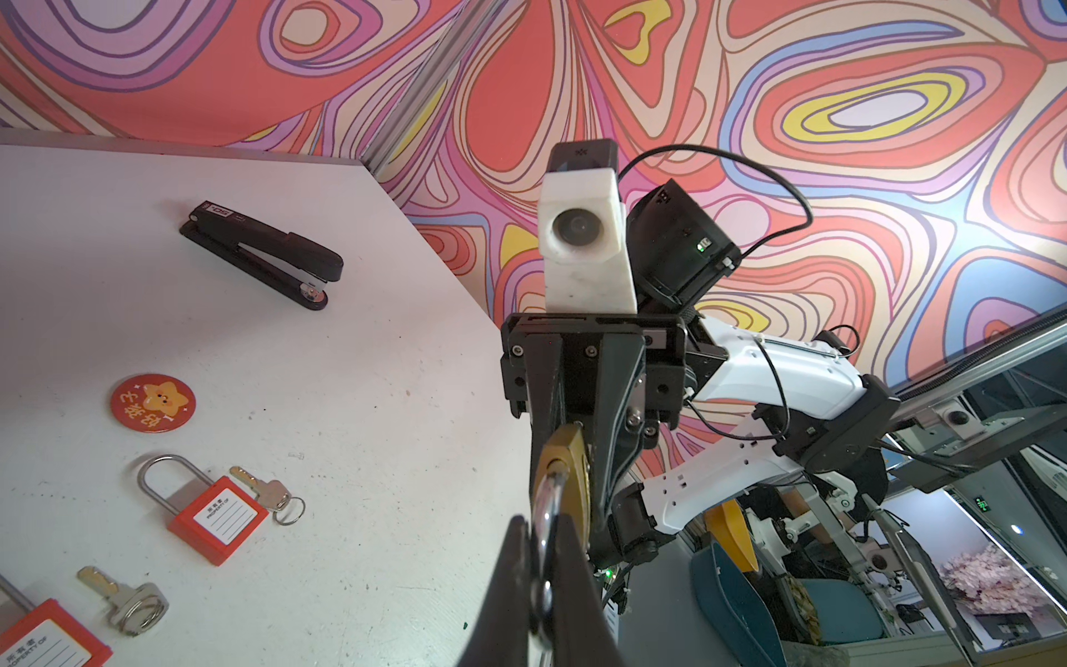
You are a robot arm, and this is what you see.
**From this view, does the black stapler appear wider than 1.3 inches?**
yep

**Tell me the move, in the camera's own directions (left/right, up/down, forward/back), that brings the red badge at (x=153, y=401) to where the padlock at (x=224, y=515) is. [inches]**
2.8 to the right, 3.0 down, 0.7 back

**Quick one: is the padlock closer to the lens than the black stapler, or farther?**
closer

